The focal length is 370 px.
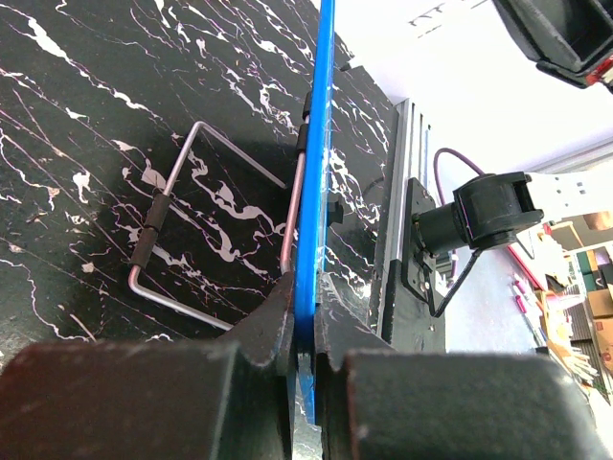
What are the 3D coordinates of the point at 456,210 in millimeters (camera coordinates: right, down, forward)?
(192, -30, 482)

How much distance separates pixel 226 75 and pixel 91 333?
26.2 centimetres

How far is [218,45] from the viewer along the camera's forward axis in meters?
0.366

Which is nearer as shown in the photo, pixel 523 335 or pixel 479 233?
pixel 479 233

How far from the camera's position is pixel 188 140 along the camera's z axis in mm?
290

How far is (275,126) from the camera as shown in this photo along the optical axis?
39.0 cm

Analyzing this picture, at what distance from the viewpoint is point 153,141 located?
27.9 cm

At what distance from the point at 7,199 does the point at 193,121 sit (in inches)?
5.98

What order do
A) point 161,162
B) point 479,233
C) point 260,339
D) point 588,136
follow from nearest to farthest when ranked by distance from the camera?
point 260,339 < point 161,162 < point 479,233 < point 588,136

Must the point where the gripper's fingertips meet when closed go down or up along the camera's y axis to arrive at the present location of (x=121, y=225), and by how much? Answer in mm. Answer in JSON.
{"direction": "up", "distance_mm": 24}

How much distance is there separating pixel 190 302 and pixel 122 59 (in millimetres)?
191

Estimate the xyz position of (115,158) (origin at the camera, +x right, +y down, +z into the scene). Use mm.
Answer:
(-131, -51, 252)

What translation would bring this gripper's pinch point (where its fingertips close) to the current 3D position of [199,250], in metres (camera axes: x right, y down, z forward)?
(-0.079, -0.007, 0.128)

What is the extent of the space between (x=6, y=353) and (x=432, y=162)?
663 mm

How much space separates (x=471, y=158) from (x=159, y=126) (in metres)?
0.749

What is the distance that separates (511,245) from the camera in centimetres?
82.9

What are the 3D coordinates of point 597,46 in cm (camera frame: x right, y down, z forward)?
(15.7, -10.2, 20.1)

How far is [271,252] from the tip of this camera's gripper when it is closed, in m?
0.183

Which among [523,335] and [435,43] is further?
[523,335]

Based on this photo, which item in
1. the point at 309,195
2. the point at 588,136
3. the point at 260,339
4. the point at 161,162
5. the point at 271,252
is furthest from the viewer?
the point at 588,136

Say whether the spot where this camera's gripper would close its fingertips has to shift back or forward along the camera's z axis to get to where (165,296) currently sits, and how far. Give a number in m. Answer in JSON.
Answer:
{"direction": "forward", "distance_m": 0.098}

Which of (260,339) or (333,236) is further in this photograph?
(333,236)

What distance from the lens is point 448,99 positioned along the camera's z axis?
2.334 ft

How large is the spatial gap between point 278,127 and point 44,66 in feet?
0.684

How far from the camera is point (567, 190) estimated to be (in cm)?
44.3

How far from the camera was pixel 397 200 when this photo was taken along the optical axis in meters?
0.545

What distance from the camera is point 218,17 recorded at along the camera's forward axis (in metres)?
0.380
